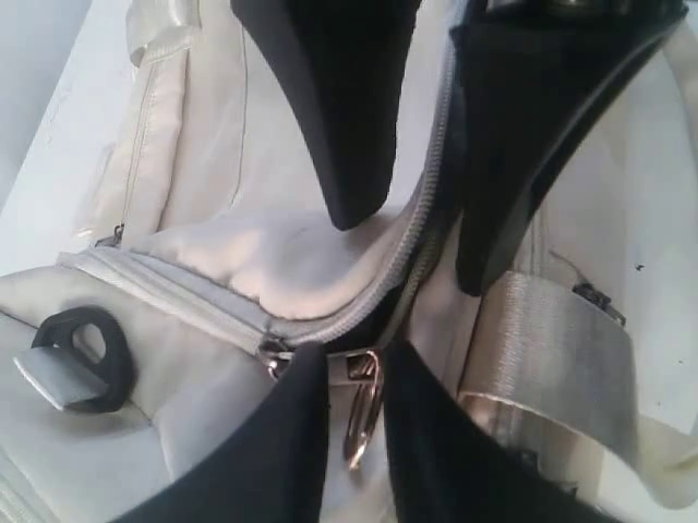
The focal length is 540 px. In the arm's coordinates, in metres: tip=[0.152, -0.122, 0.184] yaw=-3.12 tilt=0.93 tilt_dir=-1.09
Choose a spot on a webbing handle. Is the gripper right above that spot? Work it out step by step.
Webbing handle: pixel (545, 365)
Spot straight below the gripper: (540, 440)
Error right in the image ≈ 0.032 m
Error up in the image ≈ 0.008 m
Image right, in the arm's axes = (cos(yaw), sin(yaw)) = (cos(-3.12), sin(-3.12)) = (-1.000, -0.022)
Image up, in the arm's axes = (-sin(yaw), cos(yaw)) = (0.022, -1.000)
Move = error right × image right + error up × image up = 0.032 × (-1.000, -0.022) + 0.008 × (0.022, -1.000) = (-0.032, -0.009) m
Target = tip + move = (0.152, -0.122) + (-0.032, -0.009) = (0.120, -0.131) m
Length of the move = √((-0.032)² + (-0.009)²) = 0.033 m
Lined up (within 0.02 m)? 0.033 ≥ 0.02, so no
